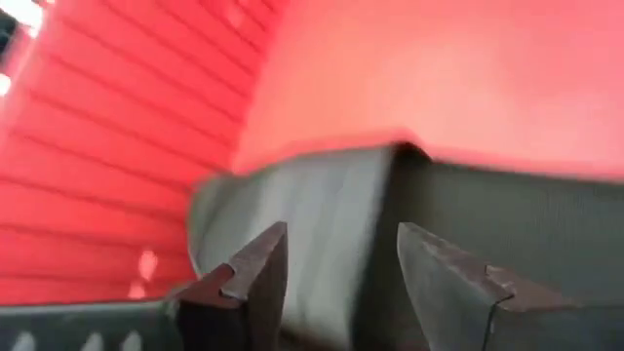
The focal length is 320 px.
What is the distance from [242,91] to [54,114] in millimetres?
184

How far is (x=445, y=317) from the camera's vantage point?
0.247 feet

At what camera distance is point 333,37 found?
31.3cm

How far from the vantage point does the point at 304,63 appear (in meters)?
0.329

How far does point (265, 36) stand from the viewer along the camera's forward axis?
0.393 m

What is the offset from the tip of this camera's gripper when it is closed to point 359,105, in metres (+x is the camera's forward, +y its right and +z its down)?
(0.155, 0.027, -0.080)

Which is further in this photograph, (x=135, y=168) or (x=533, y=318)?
(x=135, y=168)

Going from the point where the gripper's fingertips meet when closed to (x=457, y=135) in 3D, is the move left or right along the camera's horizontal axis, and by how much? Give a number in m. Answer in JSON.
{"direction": "right", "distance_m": 0.083}

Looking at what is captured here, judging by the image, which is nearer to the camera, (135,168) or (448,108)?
(448,108)

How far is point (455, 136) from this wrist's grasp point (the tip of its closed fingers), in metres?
0.134

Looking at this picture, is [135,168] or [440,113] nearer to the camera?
[440,113]

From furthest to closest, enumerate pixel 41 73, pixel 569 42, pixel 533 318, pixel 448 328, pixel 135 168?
pixel 135 168
pixel 41 73
pixel 569 42
pixel 448 328
pixel 533 318

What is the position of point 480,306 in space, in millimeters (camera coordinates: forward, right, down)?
(61, 32, 25)

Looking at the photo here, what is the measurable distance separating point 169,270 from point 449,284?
30.3 cm

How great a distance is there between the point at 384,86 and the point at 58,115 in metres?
0.258

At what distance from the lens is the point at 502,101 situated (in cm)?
19.6

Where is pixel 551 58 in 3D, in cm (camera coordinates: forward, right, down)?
(18.7, 14.2, -7.3)

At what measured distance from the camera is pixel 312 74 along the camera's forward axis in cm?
31.6

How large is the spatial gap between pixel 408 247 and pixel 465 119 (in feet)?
0.467

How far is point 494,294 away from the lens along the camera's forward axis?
0.058 metres

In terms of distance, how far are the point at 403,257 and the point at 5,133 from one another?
0.282 m

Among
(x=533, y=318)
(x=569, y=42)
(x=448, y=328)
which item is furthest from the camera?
(x=569, y=42)

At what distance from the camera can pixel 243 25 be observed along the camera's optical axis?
371 mm

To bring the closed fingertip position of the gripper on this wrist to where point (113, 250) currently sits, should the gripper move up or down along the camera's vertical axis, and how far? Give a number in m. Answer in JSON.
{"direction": "down", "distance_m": 0.043}

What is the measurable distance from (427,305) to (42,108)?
0.967 ft

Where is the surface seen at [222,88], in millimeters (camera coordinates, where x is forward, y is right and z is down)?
(355, -103, -102)

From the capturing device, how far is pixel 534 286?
0.201 feet
